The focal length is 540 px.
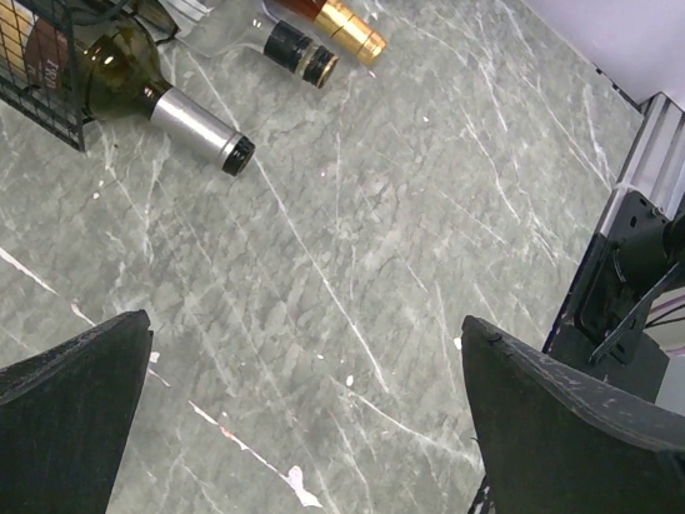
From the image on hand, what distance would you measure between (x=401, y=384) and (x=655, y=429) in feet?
1.165

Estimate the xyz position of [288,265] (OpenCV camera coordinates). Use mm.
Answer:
(-42, 7, 417)

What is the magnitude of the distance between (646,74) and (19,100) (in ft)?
2.339

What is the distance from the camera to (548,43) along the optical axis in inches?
25.61

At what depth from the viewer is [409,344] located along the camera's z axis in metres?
0.437

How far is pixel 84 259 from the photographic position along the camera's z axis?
1.177 ft

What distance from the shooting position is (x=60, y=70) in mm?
331

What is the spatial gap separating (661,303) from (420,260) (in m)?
0.289

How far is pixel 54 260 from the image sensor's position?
35.1 centimetres

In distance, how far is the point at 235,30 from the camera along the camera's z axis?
452 mm

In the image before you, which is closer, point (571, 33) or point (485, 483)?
point (485, 483)

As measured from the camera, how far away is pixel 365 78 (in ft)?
1.687

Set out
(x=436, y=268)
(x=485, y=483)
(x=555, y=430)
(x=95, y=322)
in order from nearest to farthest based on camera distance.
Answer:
1. (x=555, y=430)
2. (x=95, y=322)
3. (x=485, y=483)
4. (x=436, y=268)

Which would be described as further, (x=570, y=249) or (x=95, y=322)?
(x=570, y=249)

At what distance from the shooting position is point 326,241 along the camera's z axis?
0.438m

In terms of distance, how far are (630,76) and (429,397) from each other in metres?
0.544

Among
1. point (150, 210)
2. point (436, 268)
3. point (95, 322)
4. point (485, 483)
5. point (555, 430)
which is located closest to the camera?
point (555, 430)

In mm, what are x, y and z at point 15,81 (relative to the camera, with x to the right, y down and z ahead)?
(-227, -121, 366)

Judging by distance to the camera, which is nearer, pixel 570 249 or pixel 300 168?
pixel 300 168

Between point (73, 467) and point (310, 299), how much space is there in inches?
12.34

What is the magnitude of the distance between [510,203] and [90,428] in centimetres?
48.5

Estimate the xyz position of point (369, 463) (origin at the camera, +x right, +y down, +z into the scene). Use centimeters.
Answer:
(1.9, 15.0, 39.1)

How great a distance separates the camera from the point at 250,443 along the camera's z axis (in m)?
0.363
